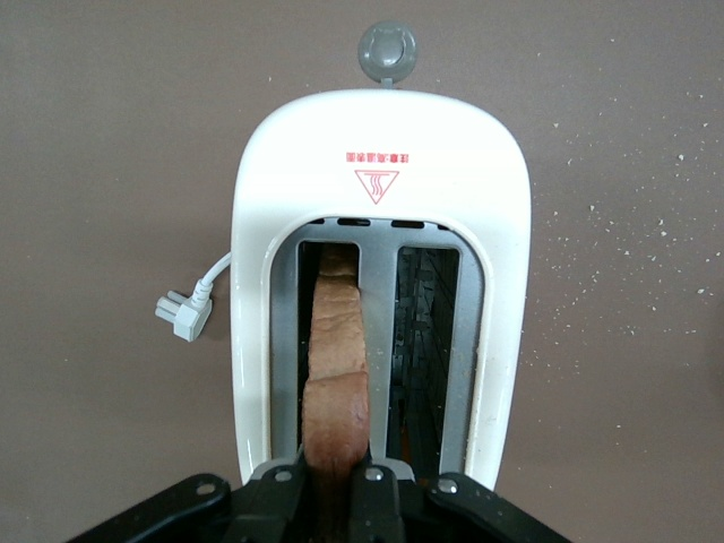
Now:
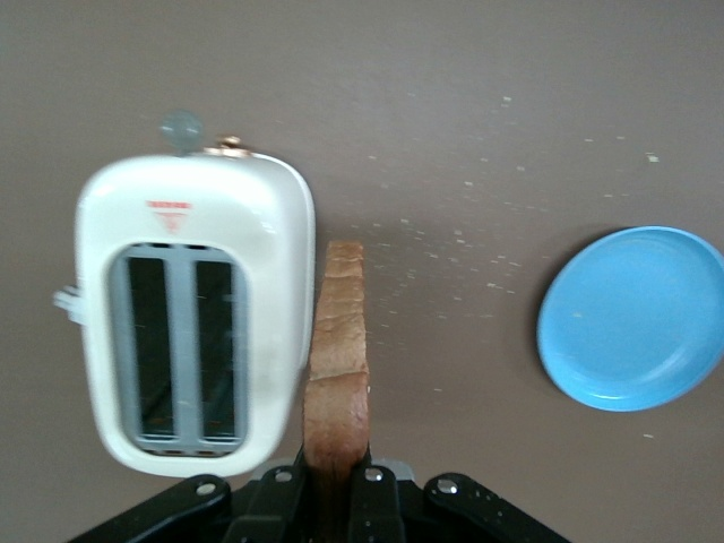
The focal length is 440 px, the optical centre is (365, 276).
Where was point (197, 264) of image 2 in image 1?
[404, 251]
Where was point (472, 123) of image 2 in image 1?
[691, 76]
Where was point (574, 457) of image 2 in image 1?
out of view
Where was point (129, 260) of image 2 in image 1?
[303, 247]
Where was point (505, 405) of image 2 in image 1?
[709, 449]
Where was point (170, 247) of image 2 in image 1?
[369, 224]
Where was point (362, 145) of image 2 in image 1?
[542, 110]
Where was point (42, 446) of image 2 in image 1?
[132, 482]
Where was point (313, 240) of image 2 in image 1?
hidden
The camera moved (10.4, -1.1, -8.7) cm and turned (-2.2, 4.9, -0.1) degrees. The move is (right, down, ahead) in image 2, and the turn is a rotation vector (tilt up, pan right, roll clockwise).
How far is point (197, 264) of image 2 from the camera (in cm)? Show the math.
In image 1: (404, 251)
Lens distortion: small
Corrected for the turn = (404, 251) rotated by (2.2, -4.9, 0.1) degrees = (366, 234)
Shift in x = 366 - 197 = 169 px
Pixels from centre = 366 - 365 = 1 px
Depth = (focal length × move right - pixels from centre × move ahead) / shift = (440 × 10.4 - 1 × (-8.7)) / 169 = (4576 - (-8.7)) / 169 = 4584.7 / 169 = 27.1 cm
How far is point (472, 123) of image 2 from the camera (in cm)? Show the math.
In image 1: (691, 76)
Lens distortion: small
Corrected for the turn = (691, 76) rotated by (2.2, -4.9, 0.1) degrees = (641, 68)
Shift in x = 641 - 472 = 169 px
Pixels from centre = 641 - 365 = 276 px
Depth = (focal length × move right - pixels from centre × move ahead) / shift = (440 × 10.4 - 276 × (-8.7)) / 169 = (4576 - (-2401.2)) / 169 = 6977.2 / 169 = 41.3 cm
